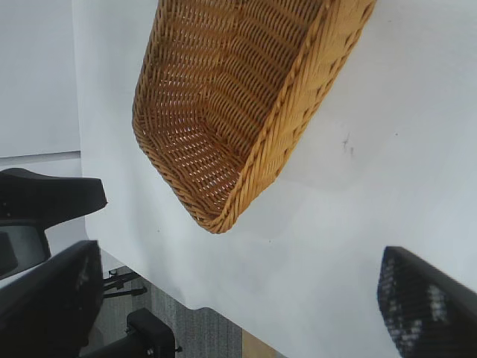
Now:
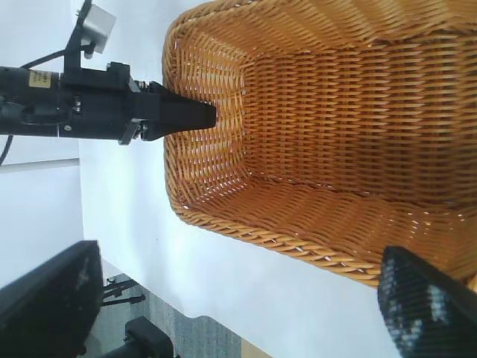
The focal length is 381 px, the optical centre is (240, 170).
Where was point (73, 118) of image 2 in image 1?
moved
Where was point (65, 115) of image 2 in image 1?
moved
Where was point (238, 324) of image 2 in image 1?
[238, 315]
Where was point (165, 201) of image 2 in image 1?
[165, 193]
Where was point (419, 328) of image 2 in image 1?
on the gripper
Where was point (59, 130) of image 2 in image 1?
moved
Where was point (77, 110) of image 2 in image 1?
moved
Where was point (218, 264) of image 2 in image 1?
[218, 255]
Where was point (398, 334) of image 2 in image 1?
on the gripper
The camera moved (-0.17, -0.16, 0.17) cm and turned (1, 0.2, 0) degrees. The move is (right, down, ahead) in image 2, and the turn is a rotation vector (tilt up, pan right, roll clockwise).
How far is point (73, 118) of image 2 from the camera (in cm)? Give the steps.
Same point in image 1: it moved, so can't triangulate
Depth by eye ≈ 29.7 cm
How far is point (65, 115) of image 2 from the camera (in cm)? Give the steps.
Same point in image 1: it moved, so can't triangulate
Depth by eye ≈ 29.4 cm
